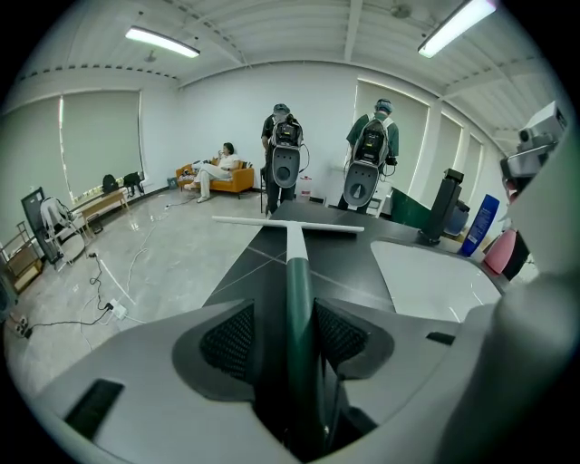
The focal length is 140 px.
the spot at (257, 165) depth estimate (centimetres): 283
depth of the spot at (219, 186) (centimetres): 249
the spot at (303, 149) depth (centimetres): 250
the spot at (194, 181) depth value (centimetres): 229
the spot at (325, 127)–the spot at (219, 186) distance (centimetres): 238
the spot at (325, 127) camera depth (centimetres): 221
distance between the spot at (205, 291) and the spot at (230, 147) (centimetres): 292
